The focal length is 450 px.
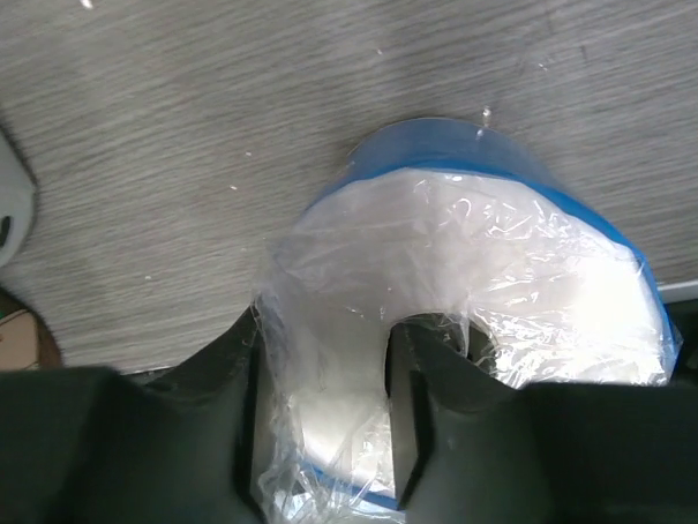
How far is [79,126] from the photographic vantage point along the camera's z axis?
0.220 metres

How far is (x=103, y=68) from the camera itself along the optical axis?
0.207 metres

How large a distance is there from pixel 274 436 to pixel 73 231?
188mm

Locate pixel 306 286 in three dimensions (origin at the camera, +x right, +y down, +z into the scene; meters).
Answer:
(-0.012, 0.007, 0.123)

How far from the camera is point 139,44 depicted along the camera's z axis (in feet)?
0.661

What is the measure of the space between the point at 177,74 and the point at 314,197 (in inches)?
3.30

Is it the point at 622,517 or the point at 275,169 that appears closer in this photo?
the point at 622,517

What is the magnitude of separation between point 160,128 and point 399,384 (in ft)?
0.569

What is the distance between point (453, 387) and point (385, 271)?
0.048 m

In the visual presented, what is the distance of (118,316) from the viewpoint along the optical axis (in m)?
0.260

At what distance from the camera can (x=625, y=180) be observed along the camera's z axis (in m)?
0.196

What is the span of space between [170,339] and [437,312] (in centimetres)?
19.3

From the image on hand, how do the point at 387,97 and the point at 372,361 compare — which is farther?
the point at 387,97

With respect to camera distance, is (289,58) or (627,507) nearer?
(627,507)

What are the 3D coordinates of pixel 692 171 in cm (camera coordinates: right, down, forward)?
(14.7, -3.9, 19.1)

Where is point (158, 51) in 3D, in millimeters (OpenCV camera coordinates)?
(-86, -95, 201)

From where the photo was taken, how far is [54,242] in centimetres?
24.7

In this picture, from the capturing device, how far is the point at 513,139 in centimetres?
19.6

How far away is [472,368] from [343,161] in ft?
0.461

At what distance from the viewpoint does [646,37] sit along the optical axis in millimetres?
175

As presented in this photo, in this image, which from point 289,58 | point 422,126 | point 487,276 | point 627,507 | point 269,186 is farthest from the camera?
point 269,186

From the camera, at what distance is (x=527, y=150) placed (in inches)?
7.67

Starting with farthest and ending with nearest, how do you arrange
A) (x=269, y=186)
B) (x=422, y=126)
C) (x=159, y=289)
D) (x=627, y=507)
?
(x=159, y=289) → (x=269, y=186) → (x=422, y=126) → (x=627, y=507)
